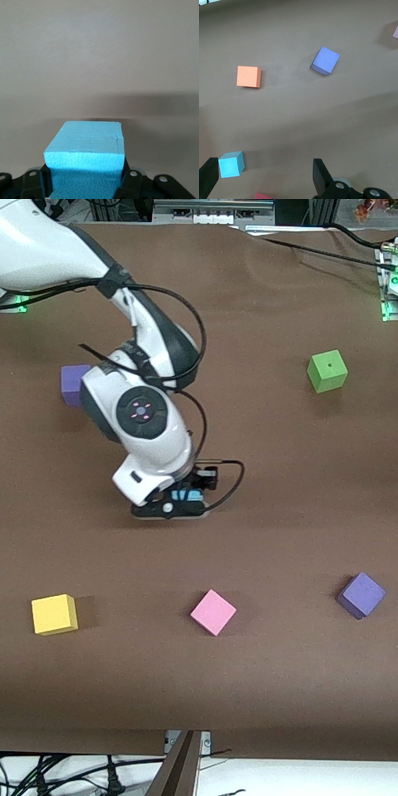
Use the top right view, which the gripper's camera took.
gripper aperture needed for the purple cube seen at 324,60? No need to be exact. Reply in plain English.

I'd say 62 millimeters.

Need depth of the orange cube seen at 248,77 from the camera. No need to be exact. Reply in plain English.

That's 479 millimeters.

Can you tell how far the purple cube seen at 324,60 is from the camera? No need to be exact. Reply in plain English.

Somewhere near 464 millimeters.

